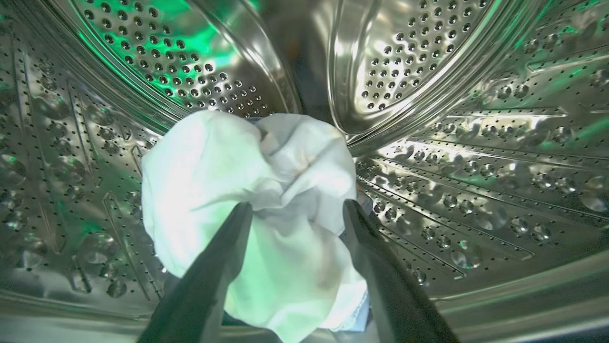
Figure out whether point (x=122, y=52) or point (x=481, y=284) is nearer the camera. point (x=481, y=284)
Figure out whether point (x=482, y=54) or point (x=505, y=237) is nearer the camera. point (x=505, y=237)
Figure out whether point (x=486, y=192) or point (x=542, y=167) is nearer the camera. point (x=542, y=167)
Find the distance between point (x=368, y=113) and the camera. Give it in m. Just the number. 0.297
